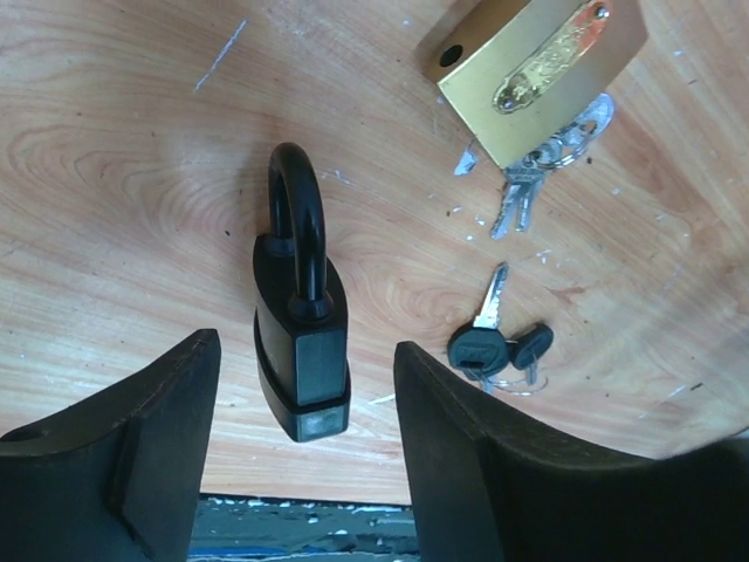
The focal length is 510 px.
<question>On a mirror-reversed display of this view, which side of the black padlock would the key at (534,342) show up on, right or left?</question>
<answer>Left</answer>
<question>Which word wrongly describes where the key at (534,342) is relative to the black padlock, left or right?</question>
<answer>Left</answer>
